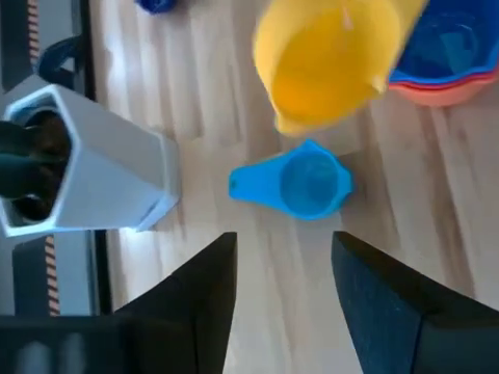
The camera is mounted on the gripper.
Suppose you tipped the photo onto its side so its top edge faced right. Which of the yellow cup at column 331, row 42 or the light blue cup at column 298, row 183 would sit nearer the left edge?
the light blue cup
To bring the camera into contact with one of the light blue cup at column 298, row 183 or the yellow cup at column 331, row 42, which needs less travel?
the yellow cup
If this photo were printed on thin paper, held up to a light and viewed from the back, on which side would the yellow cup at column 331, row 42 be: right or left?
left
